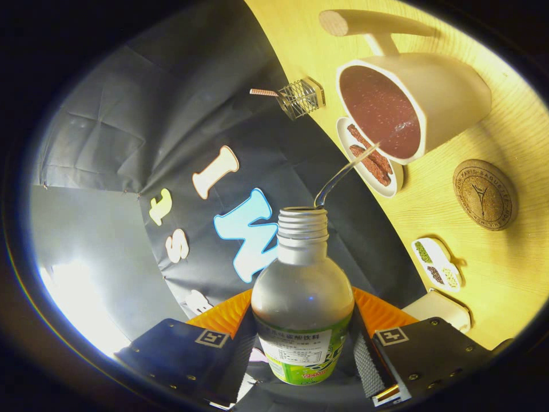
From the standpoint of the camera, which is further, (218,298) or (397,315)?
(218,298)

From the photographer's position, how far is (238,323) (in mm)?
84

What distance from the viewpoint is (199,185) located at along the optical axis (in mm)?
902

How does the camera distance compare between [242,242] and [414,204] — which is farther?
[242,242]

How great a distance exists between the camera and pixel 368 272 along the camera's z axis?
1.726ft

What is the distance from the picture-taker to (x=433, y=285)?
0.341 m

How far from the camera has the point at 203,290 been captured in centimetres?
83.6

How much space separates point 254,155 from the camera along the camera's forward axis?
0.776 meters

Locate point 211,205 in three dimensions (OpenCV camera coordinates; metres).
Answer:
(-0.298, -0.004, 0.848)

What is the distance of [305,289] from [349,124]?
369mm

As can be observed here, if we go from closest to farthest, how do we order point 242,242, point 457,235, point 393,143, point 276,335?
point 276,335 → point 393,143 → point 457,235 → point 242,242

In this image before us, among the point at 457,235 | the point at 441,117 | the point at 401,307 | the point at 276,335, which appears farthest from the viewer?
the point at 401,307

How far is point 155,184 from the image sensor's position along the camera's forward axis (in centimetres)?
107.3

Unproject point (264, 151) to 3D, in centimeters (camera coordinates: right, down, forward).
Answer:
(-4.7, -25.8, 75.6)

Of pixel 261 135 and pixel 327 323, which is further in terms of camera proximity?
pixel 261 135

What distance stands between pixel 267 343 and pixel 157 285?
144.8 cm

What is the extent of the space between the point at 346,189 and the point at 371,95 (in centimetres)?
51.8

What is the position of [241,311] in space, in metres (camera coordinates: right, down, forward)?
(-0.023, 0.074, 0.098)

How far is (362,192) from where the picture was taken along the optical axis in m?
0.568

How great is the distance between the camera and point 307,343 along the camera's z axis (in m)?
0.079

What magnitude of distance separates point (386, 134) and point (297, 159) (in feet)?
1.928

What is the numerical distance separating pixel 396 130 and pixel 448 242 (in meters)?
0.279

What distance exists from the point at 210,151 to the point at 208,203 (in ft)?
1.020
